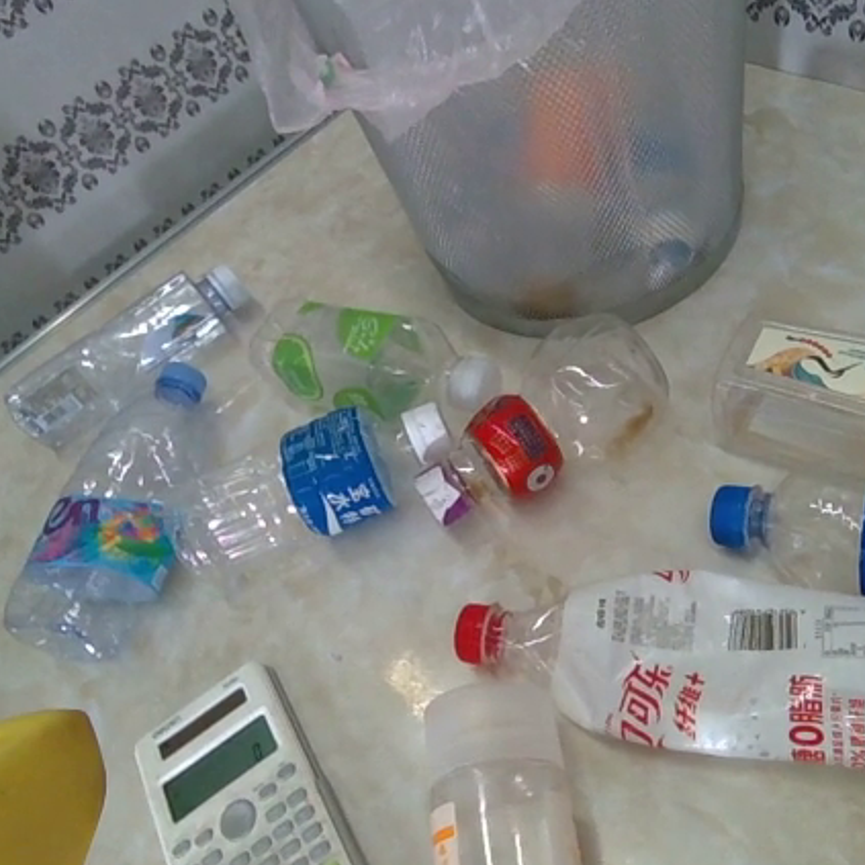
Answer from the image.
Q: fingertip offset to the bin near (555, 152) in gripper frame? right 3.2cm, then up 3.1cm, then forward 35.0cm
